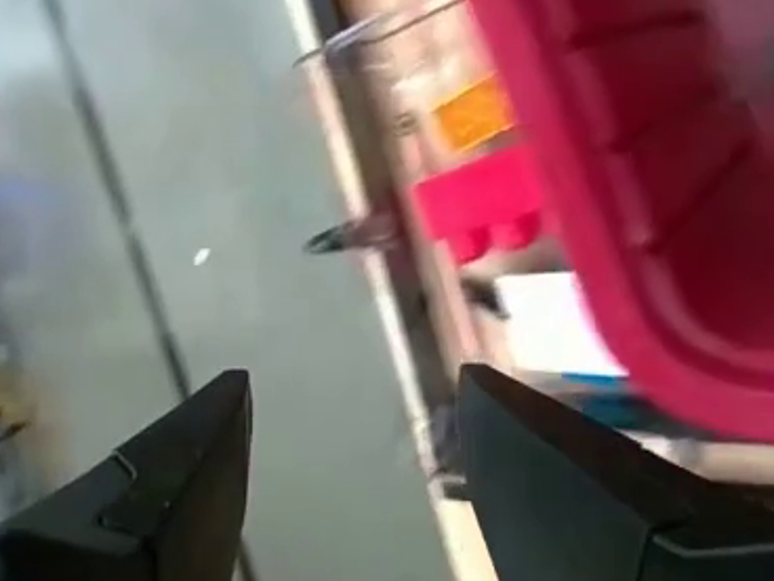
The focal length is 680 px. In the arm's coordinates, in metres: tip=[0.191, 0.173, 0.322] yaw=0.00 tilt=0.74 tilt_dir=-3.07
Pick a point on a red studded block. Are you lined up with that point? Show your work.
Red studded block: pixel (482, 211)
Going straight down, the gripper lands at: (650, 203)
Error right in the picture ≈ -0.124 m
Error up in the picture ≈ -0.059 m
Picture right, in the arm's axes = (cos(yaw), sin(yaw)) = (cos(0.00), sin(0.00)) = (1.000, 0.000)
Picture up, in the arm's axes = (-sin(yaw), cos(yaw)) = (0.000, 1.000)
Move = error right * picture right + error up * picture up = -0.124 * (1.000, 0.000) + (-0.059) * (0.000, 1.000) = (-0.124, -0.059) m
Target = tip + move = (0.191, 0.173) + (-0.124, -0.059) = (0.067, 0.114) m
Length of the move = sqrt((-0.124)^2 + (-0.059)^2) = 0.137 m
Lined up (within 0.02 m)? 0.137 >= 0.02, so no
